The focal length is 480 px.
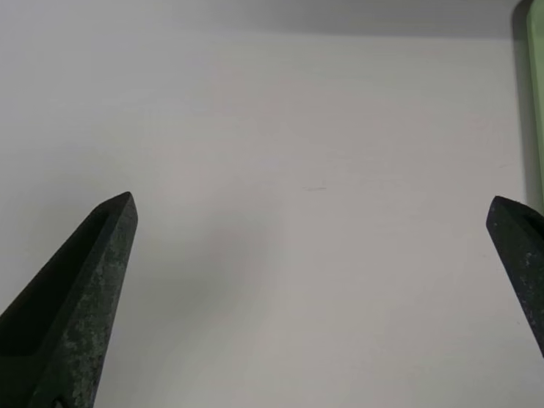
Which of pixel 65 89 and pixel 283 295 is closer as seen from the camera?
pixel 283 295

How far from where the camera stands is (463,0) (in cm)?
37.5

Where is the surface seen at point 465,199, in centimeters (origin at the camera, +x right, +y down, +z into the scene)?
(13.1, -0.3, 31.7)

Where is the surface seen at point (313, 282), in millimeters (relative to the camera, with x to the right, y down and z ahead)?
(27, 51, 305)

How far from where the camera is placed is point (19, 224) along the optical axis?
33.5 cm

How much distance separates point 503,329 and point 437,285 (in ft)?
0.155

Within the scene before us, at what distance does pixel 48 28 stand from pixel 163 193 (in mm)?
184

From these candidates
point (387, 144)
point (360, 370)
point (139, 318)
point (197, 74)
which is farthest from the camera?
point (197, 74)

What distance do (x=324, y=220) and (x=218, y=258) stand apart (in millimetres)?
76

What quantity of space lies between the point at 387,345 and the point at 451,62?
0.214 meters

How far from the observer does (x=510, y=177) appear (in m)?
0.320

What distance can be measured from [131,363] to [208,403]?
0.183 feet

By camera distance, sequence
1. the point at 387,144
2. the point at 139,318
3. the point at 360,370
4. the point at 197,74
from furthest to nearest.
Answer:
the point at 197,74 > the point at 387,144 > the point at 139,318 > the point at 360,370

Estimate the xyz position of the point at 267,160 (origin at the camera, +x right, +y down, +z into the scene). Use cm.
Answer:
(-0.3, -3.1, 33.8)

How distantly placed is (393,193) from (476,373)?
0.408 ft

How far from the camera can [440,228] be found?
12.25 inches

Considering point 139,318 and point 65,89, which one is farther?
point 65,89

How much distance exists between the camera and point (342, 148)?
0.337m

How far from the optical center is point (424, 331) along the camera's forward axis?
0.289 metres

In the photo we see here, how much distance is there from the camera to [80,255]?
0.096 metres

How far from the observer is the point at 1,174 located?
351 mm

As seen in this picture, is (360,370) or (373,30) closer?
(360,370)

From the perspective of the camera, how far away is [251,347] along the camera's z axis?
0.293 metres
